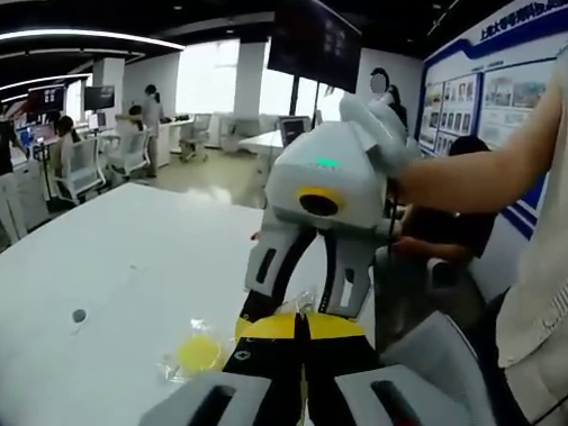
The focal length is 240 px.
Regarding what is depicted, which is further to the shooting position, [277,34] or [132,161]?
[132,161]

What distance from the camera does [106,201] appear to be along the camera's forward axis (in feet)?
2.80

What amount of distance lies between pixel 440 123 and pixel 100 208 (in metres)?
3.73

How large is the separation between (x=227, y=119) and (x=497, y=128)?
478.9 centimetres

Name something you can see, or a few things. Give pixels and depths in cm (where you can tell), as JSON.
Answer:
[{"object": "small dark disc", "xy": [79, 316]}, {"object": "clear wrapper", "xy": [196, 356]}, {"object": "white table", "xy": [102, 257], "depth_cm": 53.5}]

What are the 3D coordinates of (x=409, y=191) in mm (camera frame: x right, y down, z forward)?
(135, -22, 230)

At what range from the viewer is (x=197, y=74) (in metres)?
4.66

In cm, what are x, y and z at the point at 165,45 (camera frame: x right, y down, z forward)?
(-272.4, -365.6, 385.0)

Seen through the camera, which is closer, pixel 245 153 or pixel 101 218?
pixel 101 218

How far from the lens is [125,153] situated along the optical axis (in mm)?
2425

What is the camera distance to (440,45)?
241.2 centimetres

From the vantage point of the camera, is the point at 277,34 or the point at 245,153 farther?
the point at 245,153

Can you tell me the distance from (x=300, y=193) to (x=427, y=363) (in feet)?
1.13

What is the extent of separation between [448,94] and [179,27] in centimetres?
496.8

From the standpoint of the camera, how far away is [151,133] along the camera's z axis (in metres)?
2.98

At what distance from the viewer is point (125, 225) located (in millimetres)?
709

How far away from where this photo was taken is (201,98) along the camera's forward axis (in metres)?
4.85

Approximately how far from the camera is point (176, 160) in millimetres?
4462
